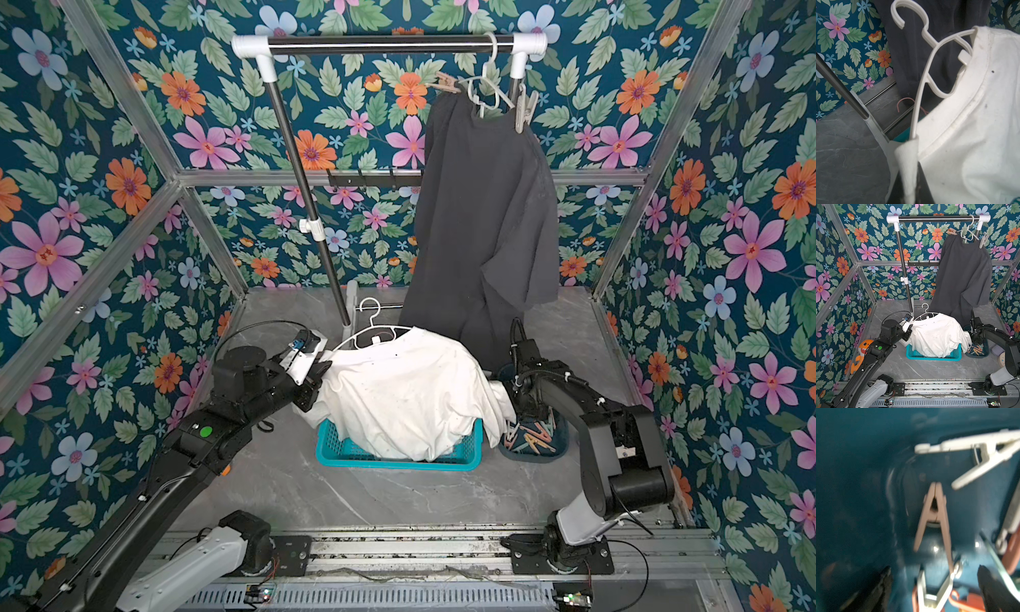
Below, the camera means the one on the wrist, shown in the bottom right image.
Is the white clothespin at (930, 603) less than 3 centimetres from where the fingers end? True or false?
False.
